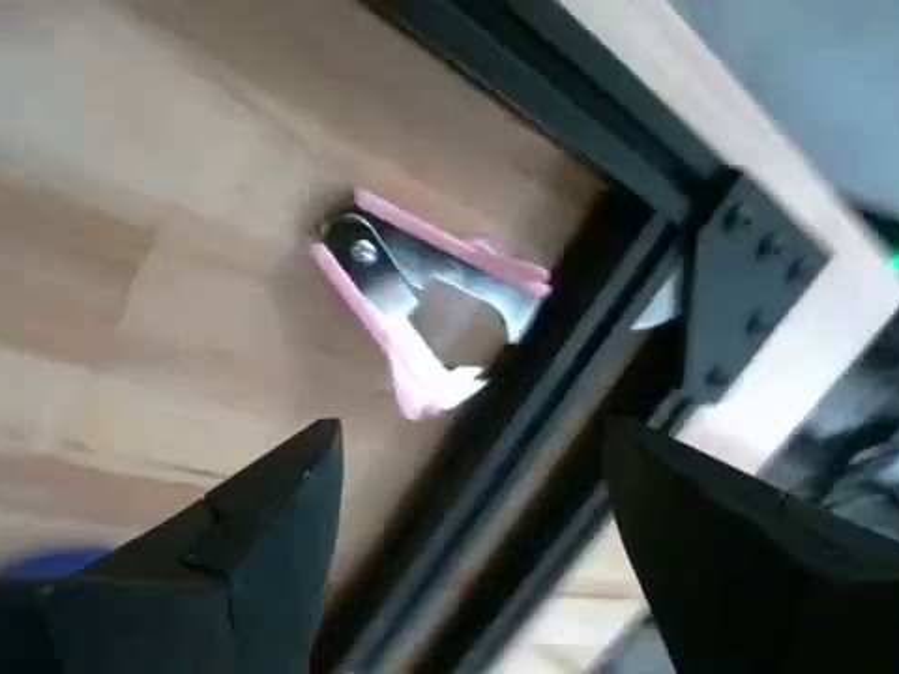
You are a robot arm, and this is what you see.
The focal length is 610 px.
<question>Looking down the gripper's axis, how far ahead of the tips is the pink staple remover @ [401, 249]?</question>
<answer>Looks like 4.1 centimetres.</answer>
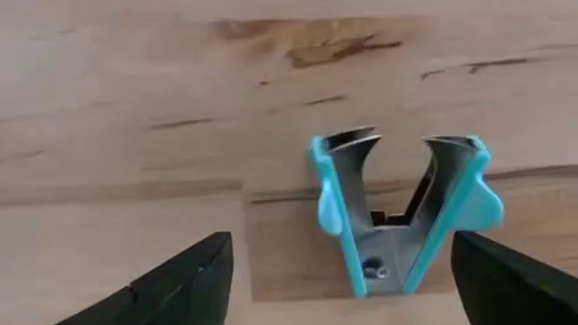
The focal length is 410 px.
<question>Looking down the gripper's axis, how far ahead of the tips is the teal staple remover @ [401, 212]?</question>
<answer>Looks like 2.8 centimetres.</answer>
